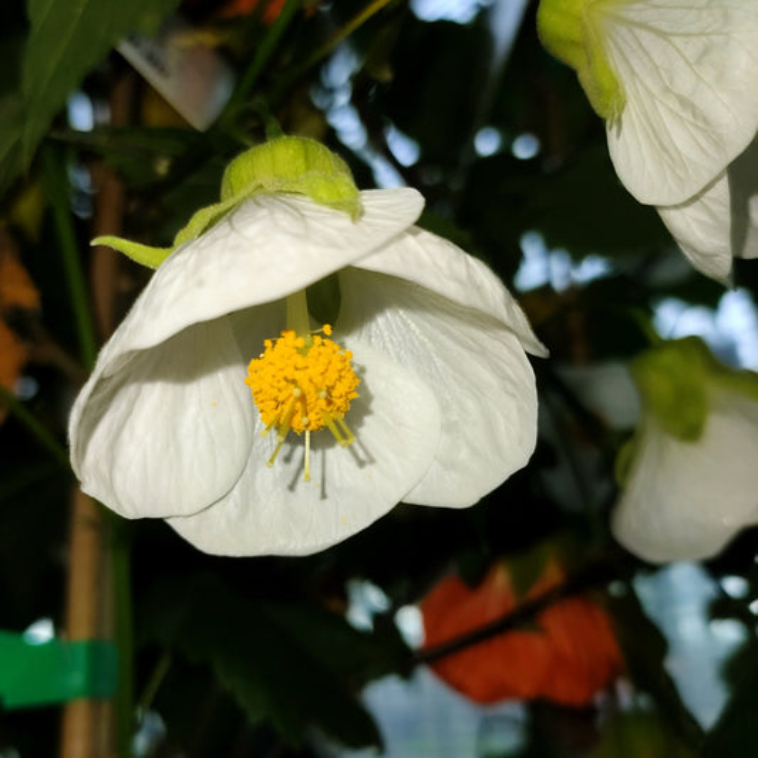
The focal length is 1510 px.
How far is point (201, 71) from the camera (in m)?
0.24
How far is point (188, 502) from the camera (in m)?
0.20
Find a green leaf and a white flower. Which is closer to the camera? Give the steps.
Green leaf: pixel (269, 657), depth ≈ 27.6 cm
White flower: pixel (398, 351), depth ≈ 21.5 cm
Depths: 21.5 < 27.6
Closer to the camera: white flower
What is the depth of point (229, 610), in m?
0.28
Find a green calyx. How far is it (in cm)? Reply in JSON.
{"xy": [260, 179], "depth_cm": 19.0}
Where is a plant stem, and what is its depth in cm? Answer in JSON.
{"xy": [68, 255], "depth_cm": 24.0}
